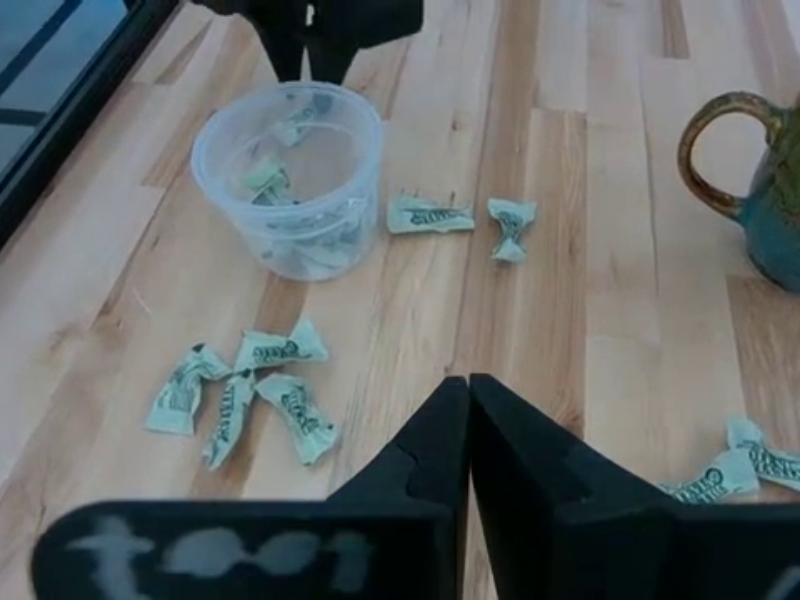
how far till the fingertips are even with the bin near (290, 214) 180 millimeters
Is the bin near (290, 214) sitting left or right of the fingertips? left
